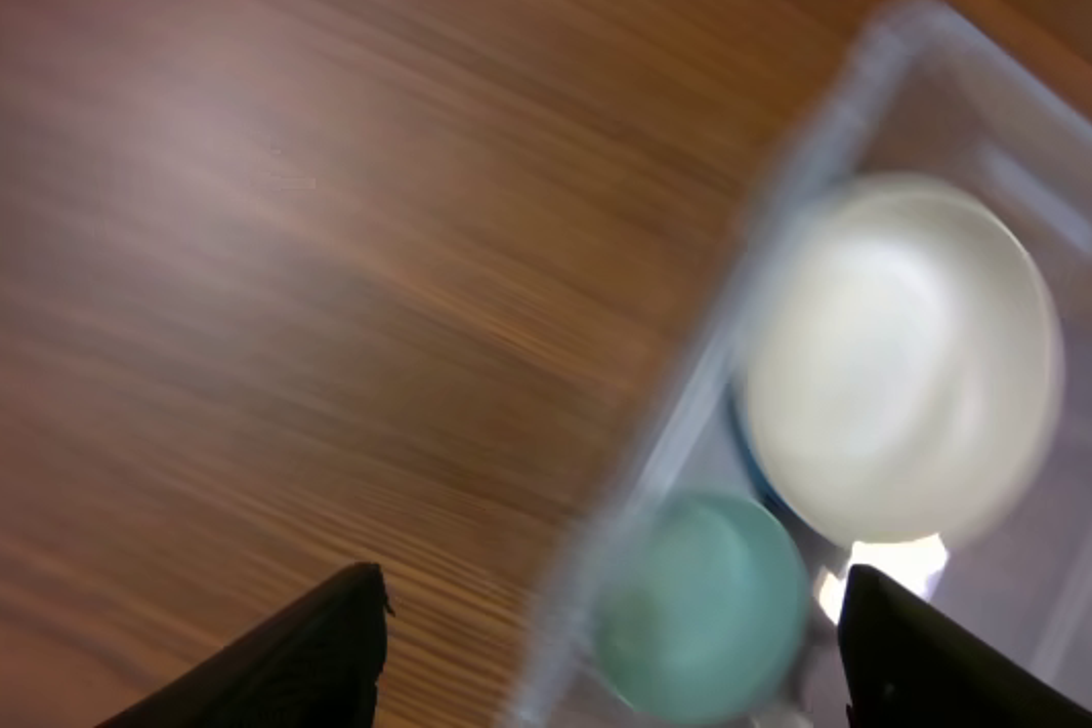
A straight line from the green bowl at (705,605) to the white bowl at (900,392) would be 17.9 centimeters long.
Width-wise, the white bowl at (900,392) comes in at 18.4 centimeters.
